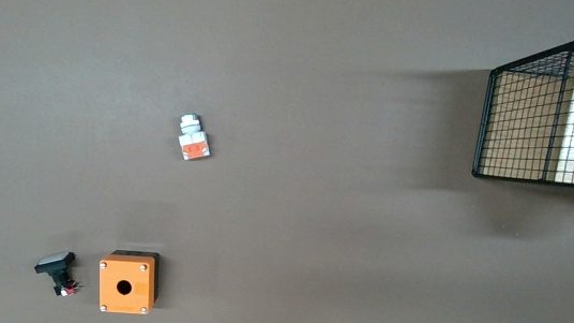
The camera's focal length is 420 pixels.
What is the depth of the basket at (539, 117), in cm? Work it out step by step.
Actual span ≈ 16.0 cm
Opposite edges: (531, 56), (531, 181)
Apparent span = 181 - 56 = 125 px
Depth = focal length * actual span / apparent span = 420 * 16.0 / 125 = 53.8 cm
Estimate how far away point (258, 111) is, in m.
0.616
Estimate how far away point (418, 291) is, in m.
0.657
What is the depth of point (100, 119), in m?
0.619
